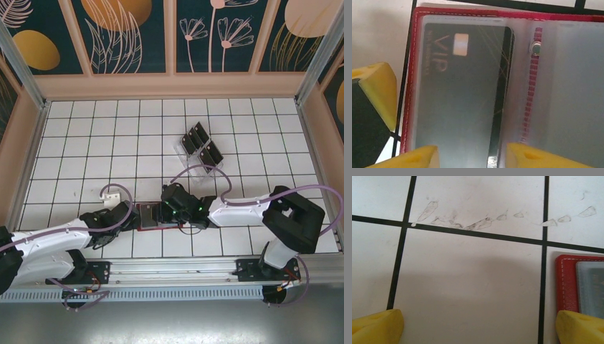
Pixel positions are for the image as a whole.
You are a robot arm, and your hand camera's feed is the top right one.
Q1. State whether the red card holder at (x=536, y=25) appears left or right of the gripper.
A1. Right

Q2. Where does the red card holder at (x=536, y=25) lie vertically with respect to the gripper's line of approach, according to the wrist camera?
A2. 4.0 cm up

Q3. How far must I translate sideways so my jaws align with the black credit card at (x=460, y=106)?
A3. 0.5 cm to the left

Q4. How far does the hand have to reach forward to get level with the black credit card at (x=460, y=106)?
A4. Approximately 3.8 cm

